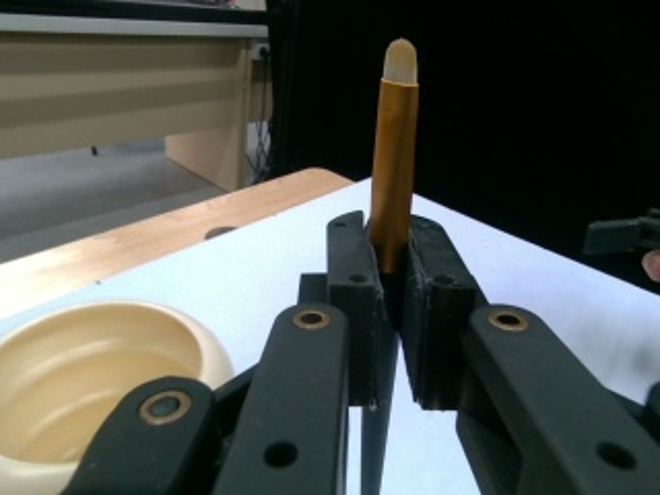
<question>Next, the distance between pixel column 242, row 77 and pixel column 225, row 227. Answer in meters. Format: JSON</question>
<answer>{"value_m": 1.42}</answer>
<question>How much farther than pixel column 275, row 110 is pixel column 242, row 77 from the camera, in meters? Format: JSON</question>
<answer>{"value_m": 0.24}</answer>
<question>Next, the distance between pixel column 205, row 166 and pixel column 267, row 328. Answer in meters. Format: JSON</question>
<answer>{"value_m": 1.89}</answer>
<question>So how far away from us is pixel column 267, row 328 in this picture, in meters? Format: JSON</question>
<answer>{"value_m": 0.34}</answer>
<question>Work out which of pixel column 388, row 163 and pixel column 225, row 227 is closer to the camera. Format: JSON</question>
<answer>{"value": "pixel column 388, row 163"}</answer>
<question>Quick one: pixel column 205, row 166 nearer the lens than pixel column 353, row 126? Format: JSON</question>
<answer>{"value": false}</answer>
